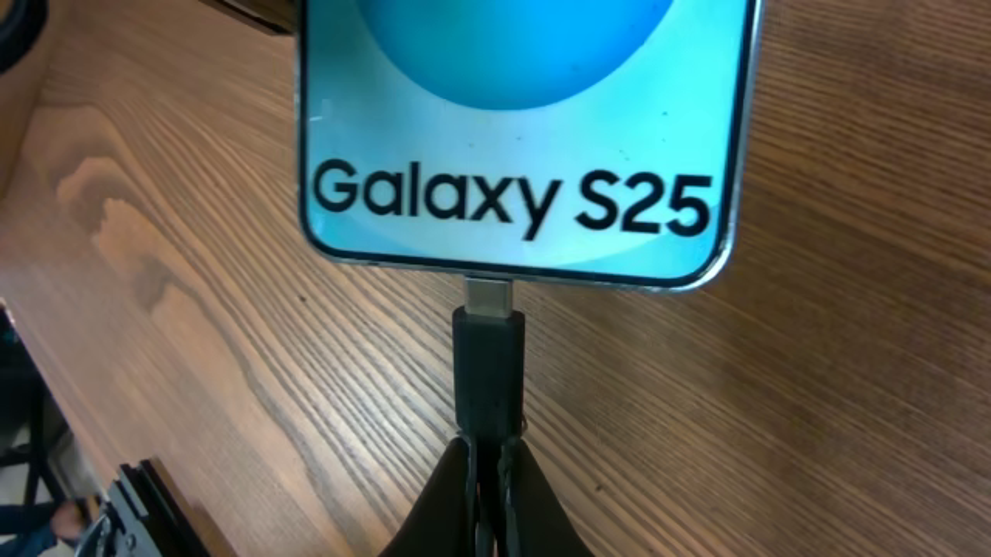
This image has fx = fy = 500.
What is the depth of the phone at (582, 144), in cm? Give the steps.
Actual size: about 6.9 cm
Edges: (299, 144), (744, 144)
Size in the image = 744 - 299 = 445 px
Distance = focal length * actual size / size in the image = 500 * 6.9 / 445 = 7.8 cm
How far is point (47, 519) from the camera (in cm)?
212.5
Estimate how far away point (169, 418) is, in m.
0.36
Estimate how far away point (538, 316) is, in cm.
23.0
